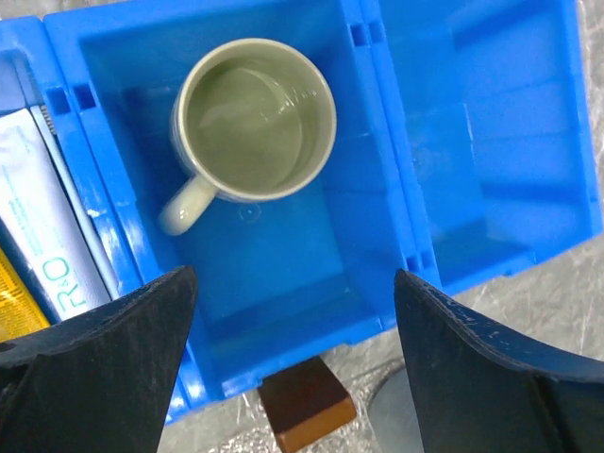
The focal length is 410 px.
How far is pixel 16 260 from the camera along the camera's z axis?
277mm

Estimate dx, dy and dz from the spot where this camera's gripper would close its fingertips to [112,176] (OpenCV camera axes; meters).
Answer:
(-0.087, -0.042, 0.045)

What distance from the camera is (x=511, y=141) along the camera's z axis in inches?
12.97

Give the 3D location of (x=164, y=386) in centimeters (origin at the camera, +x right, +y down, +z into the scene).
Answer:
(-4.0, 4.7, 11.9)

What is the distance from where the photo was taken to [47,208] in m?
0.268

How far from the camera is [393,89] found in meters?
0.229

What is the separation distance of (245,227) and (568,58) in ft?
0.840

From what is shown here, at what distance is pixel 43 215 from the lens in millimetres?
267

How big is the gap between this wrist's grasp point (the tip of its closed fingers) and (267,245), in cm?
18.5

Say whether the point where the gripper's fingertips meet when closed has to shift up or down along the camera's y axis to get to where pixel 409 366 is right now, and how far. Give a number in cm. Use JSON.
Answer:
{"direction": "down", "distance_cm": 2.5}

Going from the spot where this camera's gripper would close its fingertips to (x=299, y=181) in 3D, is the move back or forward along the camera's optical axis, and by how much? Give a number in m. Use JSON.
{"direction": "forward", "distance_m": 0.094}

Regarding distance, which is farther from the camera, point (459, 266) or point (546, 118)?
point (459, 266)

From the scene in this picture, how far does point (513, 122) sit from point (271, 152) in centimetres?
19.6

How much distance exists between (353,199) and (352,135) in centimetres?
5.0

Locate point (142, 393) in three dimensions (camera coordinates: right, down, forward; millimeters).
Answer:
(-40, 42, 103)

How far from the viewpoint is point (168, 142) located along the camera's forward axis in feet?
0.984

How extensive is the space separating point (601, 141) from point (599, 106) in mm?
37

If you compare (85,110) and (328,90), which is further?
(328,90)

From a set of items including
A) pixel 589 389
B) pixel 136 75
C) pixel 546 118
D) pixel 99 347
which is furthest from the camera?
pixel 546 118

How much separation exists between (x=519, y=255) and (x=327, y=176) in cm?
17.9

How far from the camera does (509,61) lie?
30.8cm

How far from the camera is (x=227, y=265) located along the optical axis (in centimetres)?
32.6

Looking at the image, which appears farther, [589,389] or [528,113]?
[528,113]

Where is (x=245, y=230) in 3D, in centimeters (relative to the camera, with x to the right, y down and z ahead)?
(-4.5, 0.3, 32.6)

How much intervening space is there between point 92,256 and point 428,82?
0.305 m

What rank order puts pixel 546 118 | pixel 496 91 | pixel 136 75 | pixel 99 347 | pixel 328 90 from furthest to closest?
pixel 496 91
pixel 546 118
pixel 136 75
pixel 328 90
pixel 99 347

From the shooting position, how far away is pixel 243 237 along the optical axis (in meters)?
0.326
